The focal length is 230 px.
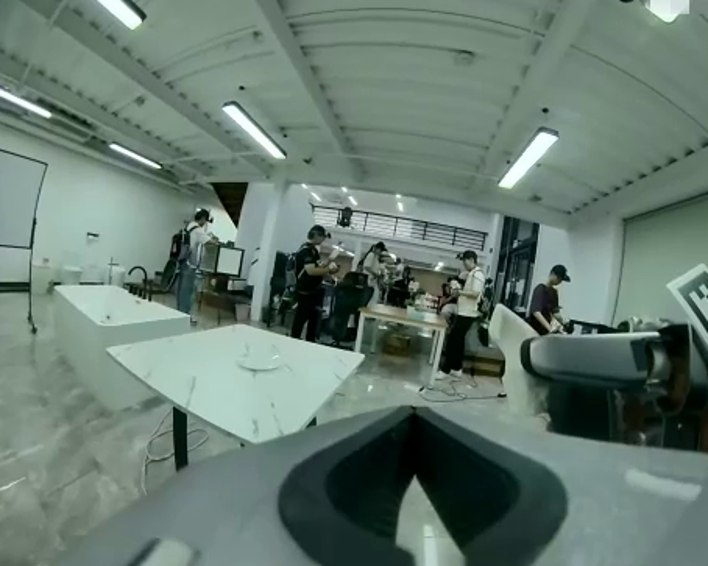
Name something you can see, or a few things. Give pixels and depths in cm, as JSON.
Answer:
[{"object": "table", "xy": [220, 385], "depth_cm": 60.0}, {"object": "plate", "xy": [261, 364], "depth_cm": 78.7}]

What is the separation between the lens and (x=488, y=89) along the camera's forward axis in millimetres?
1473

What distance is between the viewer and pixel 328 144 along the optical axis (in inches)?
126.41

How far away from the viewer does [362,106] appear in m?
2.24

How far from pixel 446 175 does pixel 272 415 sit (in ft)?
12.32

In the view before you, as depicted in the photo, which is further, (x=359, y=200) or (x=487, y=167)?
(x=359, y=200)

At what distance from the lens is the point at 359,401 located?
203.4cm

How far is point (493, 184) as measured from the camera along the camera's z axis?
9.836 ft

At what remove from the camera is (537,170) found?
2.27 m

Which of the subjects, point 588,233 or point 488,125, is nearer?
point 488,125

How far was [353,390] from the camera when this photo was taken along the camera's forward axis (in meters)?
2.22

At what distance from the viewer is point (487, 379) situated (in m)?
2.62

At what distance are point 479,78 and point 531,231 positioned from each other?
3953 mm

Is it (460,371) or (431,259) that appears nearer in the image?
(460,371)

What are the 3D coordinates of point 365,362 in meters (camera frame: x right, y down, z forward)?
(0.131, 1.050, 3.027)

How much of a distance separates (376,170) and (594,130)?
122.99 inches

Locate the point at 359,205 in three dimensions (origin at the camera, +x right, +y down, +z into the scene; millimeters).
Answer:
(90, -1826, 5431)

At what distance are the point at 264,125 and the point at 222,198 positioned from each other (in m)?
3.07
